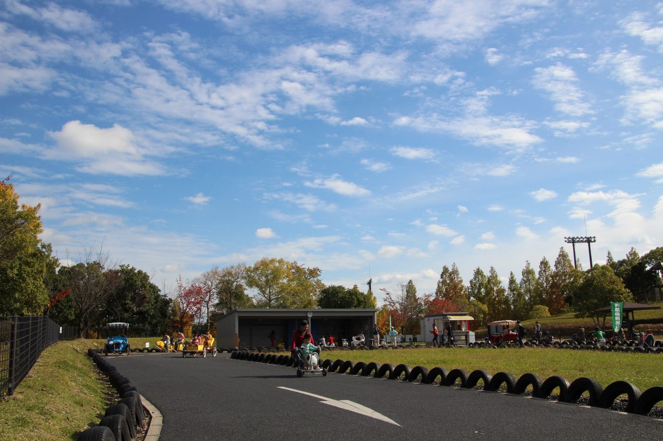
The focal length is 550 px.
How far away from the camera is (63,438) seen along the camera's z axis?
667 cm

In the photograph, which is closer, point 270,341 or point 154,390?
point 154,390

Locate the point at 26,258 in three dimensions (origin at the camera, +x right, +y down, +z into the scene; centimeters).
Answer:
(-2135, 265, 3853)

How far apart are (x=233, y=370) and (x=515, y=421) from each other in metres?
12.5

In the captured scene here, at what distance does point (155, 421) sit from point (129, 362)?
18.6m

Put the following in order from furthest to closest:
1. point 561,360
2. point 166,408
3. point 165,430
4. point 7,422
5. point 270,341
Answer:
point 270,341, point 561,360, point 166,408, point 165,430, point 7,422

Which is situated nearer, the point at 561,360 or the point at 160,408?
the point at 160,408

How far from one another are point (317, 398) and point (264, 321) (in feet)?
119

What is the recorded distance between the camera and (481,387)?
37.3 ft

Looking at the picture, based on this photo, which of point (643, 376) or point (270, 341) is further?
point (270, 341)

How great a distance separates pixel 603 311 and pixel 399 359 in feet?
56.7

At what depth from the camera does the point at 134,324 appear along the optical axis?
209 feet

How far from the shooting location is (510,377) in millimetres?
10641

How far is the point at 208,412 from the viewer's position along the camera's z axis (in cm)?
889

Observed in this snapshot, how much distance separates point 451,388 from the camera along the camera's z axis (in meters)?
11.5

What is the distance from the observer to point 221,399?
1051 cm

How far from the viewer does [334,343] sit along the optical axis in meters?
44.7

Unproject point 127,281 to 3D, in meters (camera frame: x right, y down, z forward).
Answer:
(-23.53, 7.07, 63.66)

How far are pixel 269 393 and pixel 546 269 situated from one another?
7384 cm

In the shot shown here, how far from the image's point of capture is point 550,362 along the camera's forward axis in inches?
742

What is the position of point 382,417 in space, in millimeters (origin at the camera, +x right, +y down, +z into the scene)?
(732, 2841, 7938)

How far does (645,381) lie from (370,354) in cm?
1716

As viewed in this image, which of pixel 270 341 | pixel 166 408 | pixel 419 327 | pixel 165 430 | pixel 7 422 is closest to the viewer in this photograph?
pixel 7 422
